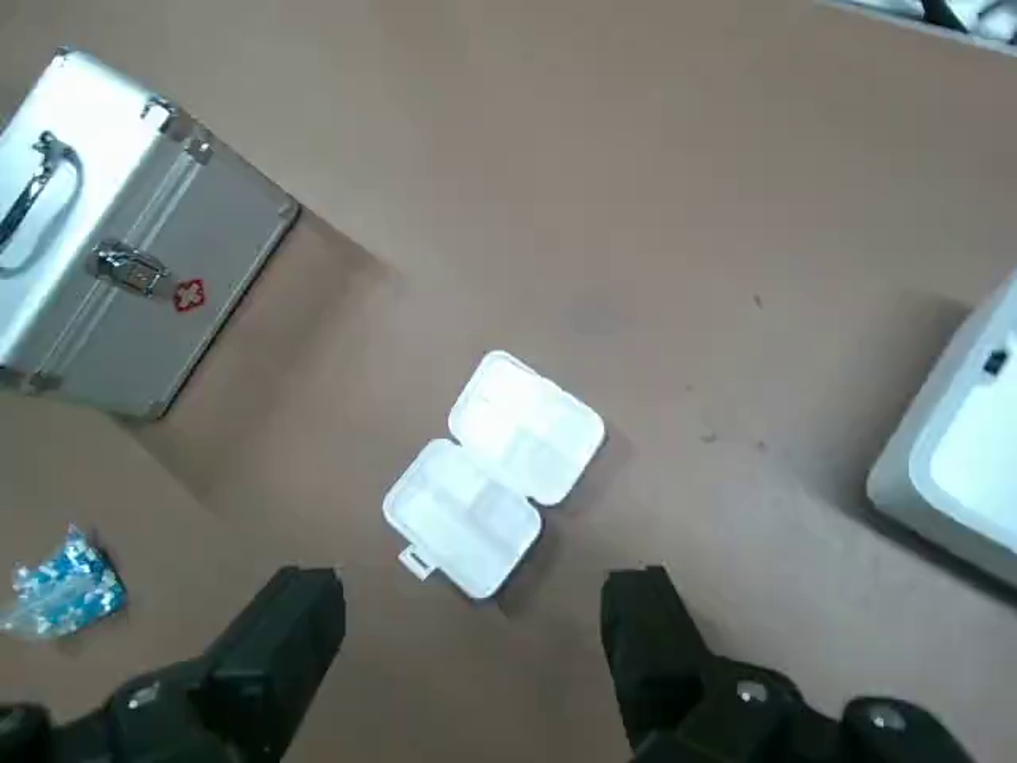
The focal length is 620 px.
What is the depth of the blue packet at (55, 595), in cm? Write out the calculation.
True size: about 7.2 cm
Edge pixels: (33, 566), (82, 628)
Size in the image = sqrt((82 - 33)^2 + (628 - 566)^2) = 79 px
Distance from the camera = focal length * true size / size in the image = 620 * 7.2 / 79 = 56.5 cm
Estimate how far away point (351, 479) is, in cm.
50.0
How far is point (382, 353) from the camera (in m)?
0.52
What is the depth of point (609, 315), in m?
0.46
